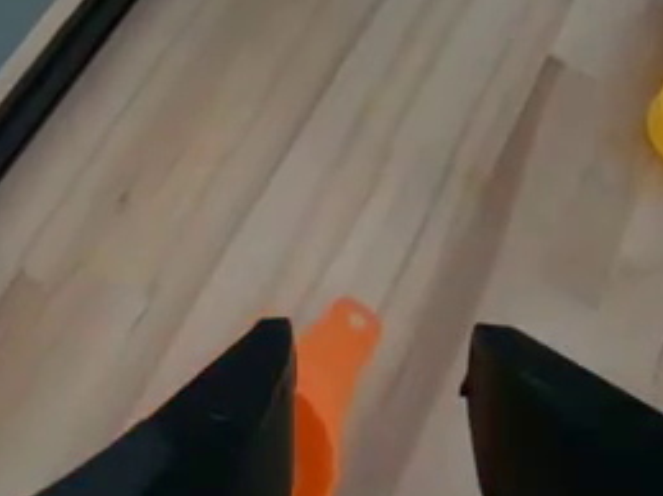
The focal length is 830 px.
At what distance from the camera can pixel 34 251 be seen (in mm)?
457

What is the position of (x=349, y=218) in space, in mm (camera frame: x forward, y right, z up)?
(496, 10, 18)

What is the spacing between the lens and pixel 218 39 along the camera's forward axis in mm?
520

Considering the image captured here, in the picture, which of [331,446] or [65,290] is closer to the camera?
[331,446]

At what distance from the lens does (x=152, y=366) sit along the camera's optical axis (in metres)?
0.448

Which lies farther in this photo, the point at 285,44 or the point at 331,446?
the point at 285,44

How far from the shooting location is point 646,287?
517 mm

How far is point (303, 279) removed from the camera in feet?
1.574

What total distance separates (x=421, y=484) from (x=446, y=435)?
0.100ft

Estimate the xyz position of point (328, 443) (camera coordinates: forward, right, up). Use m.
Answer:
(0.398, -0.002, -0.093)

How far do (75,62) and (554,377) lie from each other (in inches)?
18.06

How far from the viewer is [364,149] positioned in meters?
0.513

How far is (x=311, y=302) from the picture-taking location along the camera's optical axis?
18.73 inches

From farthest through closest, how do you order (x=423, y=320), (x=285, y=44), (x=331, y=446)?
(x=285, y=44), (x=423, y=320), (x=331, y=446)

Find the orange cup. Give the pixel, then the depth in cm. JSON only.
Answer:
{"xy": [313, 423], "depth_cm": 39.4}

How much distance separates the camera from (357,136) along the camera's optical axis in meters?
0.516

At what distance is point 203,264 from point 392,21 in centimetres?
21.0
